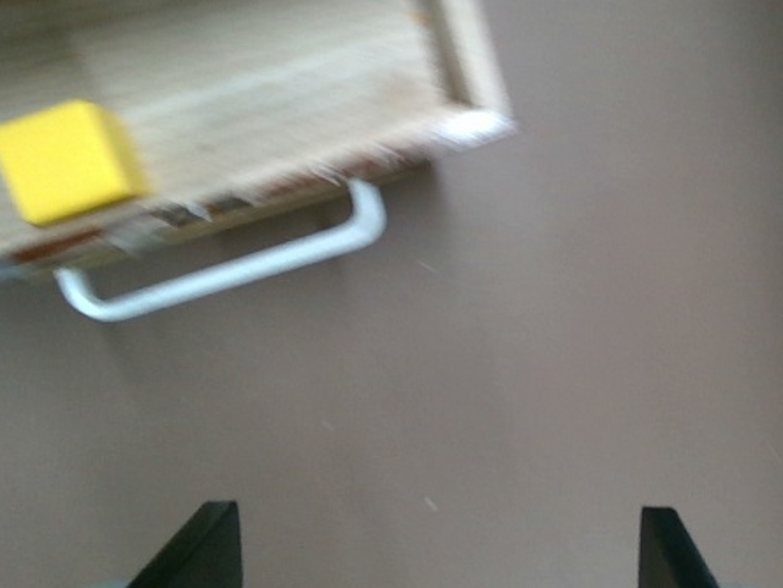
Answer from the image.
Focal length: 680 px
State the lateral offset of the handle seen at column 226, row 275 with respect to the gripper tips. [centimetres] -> I need to move sideways to line up with the handle seen at column 226, row 275, and the move is 16.6 centimetres to the left.
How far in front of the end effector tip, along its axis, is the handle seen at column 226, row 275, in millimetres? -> In the gripper's forward direction, the gap from the tips to the handle seen at column 226, row 275 measures 301 millimetres.
